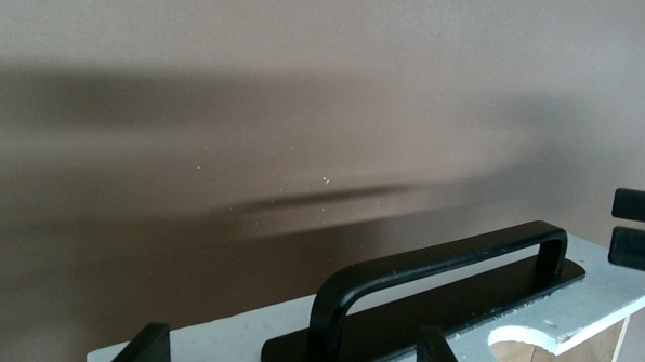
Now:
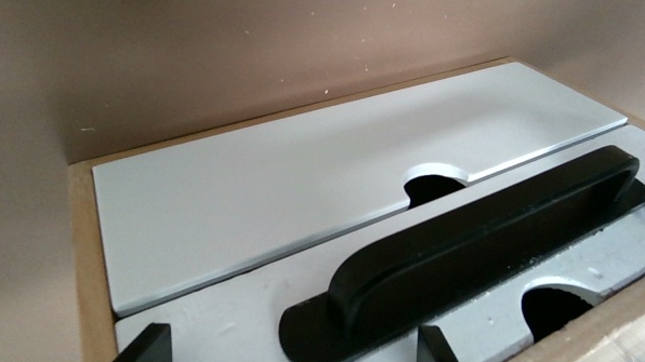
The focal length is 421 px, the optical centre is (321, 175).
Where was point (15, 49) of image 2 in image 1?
[63, 325]
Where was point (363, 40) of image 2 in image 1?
hidden
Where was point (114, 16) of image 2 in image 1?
[140, 298]
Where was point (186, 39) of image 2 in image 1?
[187, 308]
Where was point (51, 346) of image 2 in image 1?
out of view
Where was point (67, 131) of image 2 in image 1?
out of view
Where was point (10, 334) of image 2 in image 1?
out of view
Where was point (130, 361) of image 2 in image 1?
on the gripper
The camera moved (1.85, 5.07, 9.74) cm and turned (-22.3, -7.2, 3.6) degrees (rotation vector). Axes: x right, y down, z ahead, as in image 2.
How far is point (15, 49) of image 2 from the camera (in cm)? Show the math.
Match in image 1: (63, 325)
Lens distortion: small
Without the rotation = (63, 325) rotated by (22.3, 7.2, -3.6) degrees = (148, 164)
Disparity in x = 148 - 15 = 133 px
Pixels from centre = 148 - 321 = -173 px
Depth = (focal length × move right - pixels from centre × move ahead) / disparity = (421 × 1.85 - (-173) × 9.74) / 133 = (778.85 - (-1685.02)) / 133 = 2463.87 / 133 = 18.5 cm
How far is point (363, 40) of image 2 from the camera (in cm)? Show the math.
Match in image 1: hidden, so can't triangulate
Depth by eye ≈ 28.4 cm
